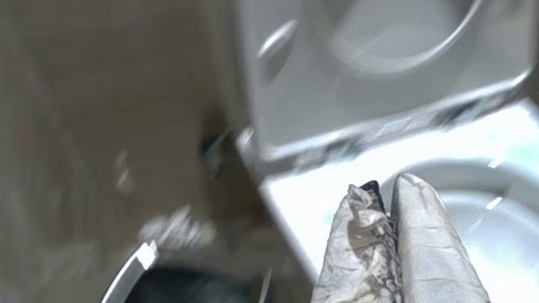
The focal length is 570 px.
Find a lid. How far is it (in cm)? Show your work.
Location: (377, 33)
Edges: (211, 35), (535, 35)
Apparent size = 535 - 211 = 324 px
Real size ≈ 42.0 cm
Depth = focal length · real size / apparent size = 570 · 42.0 / 324 = 73.9 cm
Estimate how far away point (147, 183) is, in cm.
115.5
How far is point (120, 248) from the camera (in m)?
1.198
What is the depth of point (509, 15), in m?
0.713
